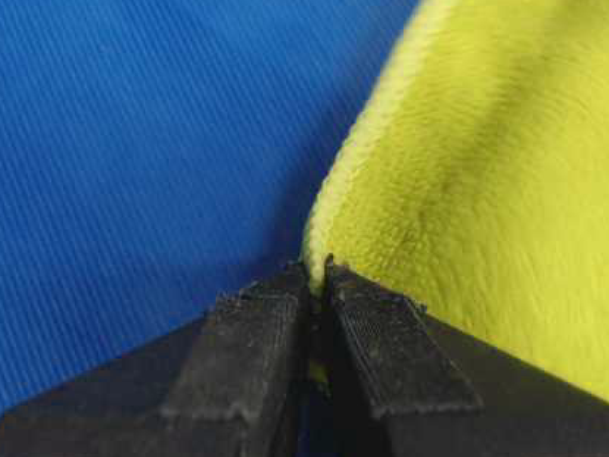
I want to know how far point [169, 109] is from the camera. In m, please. 0.186 meters.
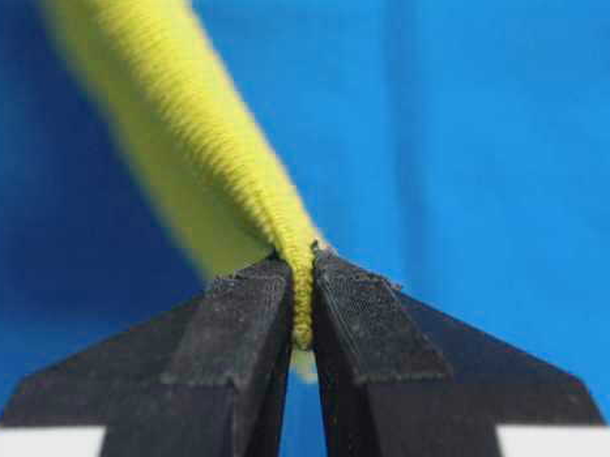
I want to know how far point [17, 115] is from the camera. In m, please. 0.308 meters.
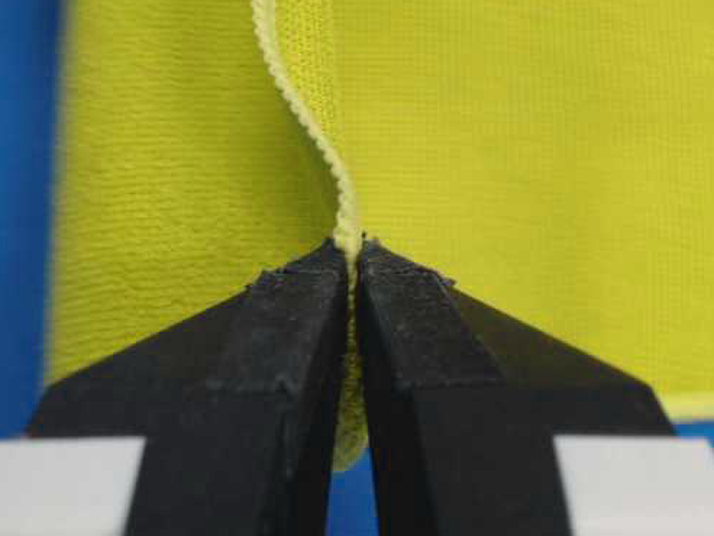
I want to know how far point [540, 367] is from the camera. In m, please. 0.090 meters.
